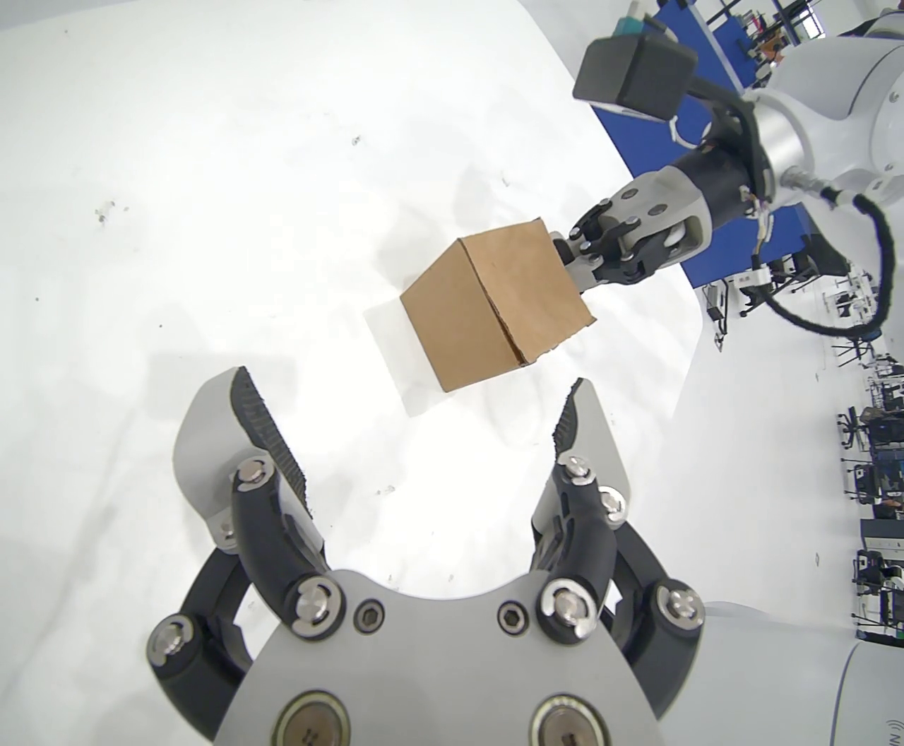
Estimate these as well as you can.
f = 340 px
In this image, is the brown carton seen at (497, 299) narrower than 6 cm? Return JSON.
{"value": false}

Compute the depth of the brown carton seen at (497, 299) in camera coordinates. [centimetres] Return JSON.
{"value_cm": 19.9}

